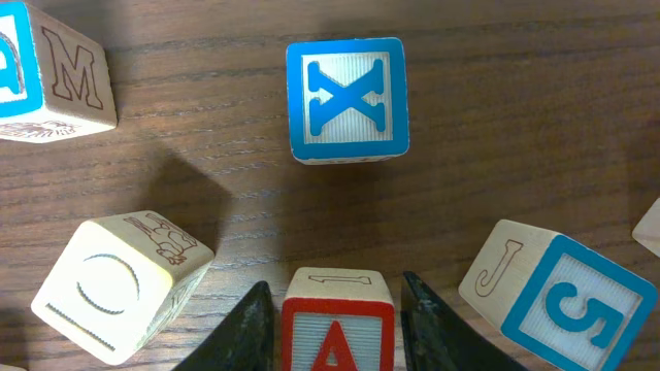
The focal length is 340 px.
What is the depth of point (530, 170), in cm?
11.4
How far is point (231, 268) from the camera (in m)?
0.117
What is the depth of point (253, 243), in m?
0.117
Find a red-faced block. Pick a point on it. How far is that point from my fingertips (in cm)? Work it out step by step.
Where the fingertips would meet: pixel (325, 306), depth ≈ 9.5 cm
Red-faced block: pixel (337, 308), depth ≈ 7.9 cm
Forward = object depth - fingertip depth = 7.9 - 9.5 = -1.6 cm
Right of the fingertips ≈ 0.3 cm
Down from the fingertips ≈ -0.5 cm
Straight-line distance = √(forward² + right² + down²) = √((-1.6)² + 0.3² + (-0.5)²) = 1.7 cm
